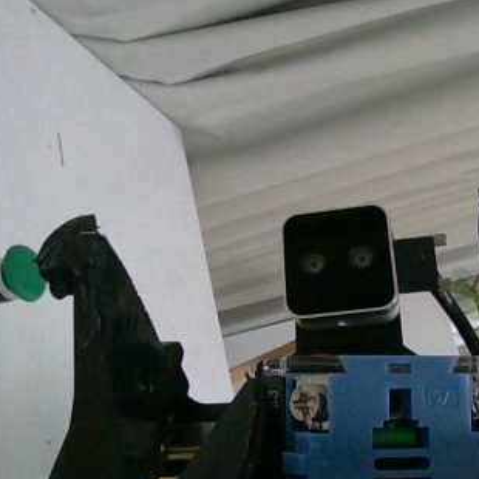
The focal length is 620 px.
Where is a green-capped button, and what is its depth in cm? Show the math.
Pixel: (20, 274)
Endpoints: (13, 246), (30, 300)
Apparent size = sqrt((30 - 13)^2 + (300 - 246)^2) = 57 px
Actual size ≈ 3.7 cm
Depth = focal length * actual size / apparent size = 620 * 3.7 / 57 = 40.2 cm
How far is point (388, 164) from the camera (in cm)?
115.1
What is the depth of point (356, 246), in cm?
21.2
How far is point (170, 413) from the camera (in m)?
0.197
